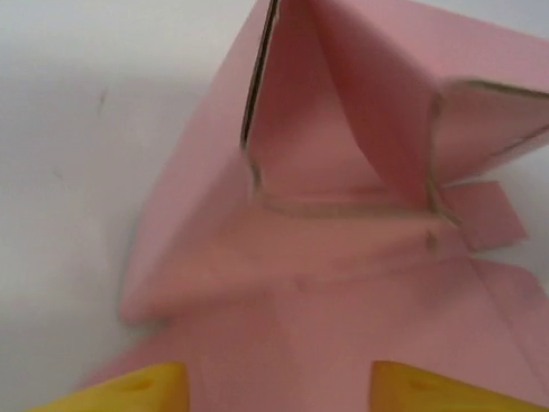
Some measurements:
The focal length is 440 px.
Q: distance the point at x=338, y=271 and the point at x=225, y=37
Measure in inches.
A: About 5.3 inches
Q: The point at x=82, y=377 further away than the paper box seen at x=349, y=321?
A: No
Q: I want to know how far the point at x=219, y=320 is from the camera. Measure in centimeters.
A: About 13.6 centimeters
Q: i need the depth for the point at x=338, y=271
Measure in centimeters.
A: About 16.4 centimeters
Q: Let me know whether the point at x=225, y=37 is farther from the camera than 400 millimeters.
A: No
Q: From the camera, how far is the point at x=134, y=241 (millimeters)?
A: About 146 millimeters
